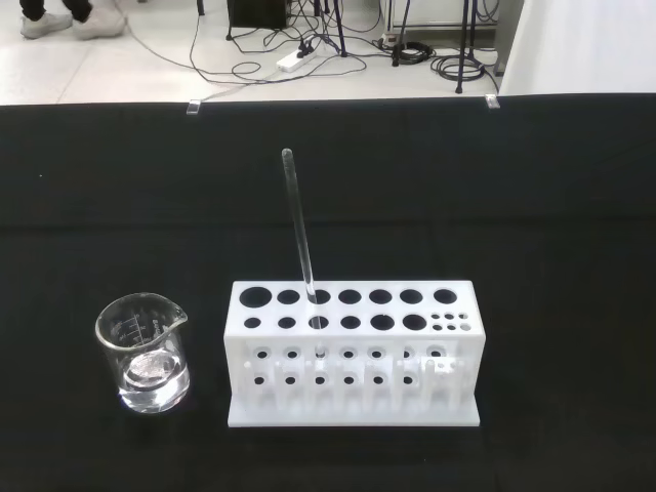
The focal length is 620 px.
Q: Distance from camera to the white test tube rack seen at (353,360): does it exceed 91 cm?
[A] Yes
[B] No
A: B
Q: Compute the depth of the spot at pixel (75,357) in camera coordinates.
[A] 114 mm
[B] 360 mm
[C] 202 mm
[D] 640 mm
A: D
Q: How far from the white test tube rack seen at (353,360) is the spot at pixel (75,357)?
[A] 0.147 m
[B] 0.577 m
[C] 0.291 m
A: C
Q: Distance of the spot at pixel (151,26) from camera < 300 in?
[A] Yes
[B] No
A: A
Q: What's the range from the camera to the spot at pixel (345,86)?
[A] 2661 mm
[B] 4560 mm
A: A
